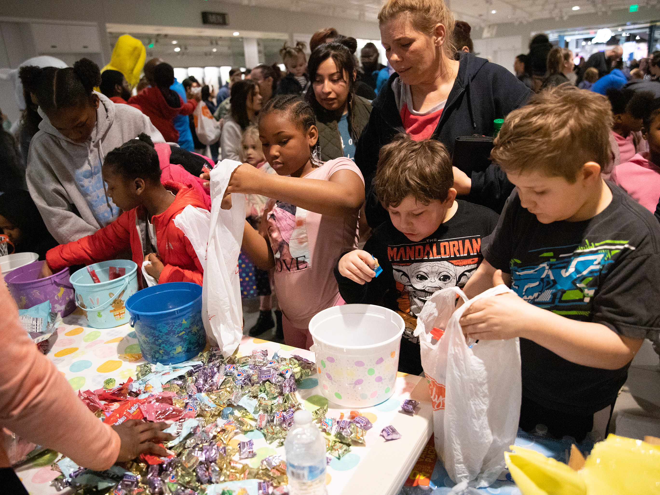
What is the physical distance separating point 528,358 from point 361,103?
6.24 ft

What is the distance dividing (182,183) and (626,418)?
239 cm

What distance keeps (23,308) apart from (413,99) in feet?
5.87

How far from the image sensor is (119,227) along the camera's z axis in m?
1.94

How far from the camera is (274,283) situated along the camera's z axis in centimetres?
171

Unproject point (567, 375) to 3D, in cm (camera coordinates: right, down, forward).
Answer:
(60, 33, 108)

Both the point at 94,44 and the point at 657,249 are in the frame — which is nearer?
the point at 657,249

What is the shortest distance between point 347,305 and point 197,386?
504 mm

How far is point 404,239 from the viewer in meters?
1.42

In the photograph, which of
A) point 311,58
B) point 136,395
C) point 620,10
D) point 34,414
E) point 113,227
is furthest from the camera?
point 620,10

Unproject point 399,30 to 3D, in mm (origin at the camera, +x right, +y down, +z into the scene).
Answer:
(248, -780, 1510)

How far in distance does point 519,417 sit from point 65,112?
6.78 feet

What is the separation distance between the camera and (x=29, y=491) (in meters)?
0.93

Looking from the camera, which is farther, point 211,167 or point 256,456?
point 211,167

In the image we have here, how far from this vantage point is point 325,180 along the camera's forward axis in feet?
4.78

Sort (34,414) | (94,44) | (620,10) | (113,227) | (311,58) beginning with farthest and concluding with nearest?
1. (620,10)
2. (94,44)
3. (311,58)
4. (113,227)
5. (34,414)

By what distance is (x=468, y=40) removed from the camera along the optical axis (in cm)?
277

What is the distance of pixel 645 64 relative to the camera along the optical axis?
8.00 meters

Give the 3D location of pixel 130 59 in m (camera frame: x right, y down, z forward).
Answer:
(-2.06, -1.95, 4.23)

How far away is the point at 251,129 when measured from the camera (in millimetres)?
3134

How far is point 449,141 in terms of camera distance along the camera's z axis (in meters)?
1.56

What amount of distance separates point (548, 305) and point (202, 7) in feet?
35.5

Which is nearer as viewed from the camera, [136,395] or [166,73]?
[136,395]
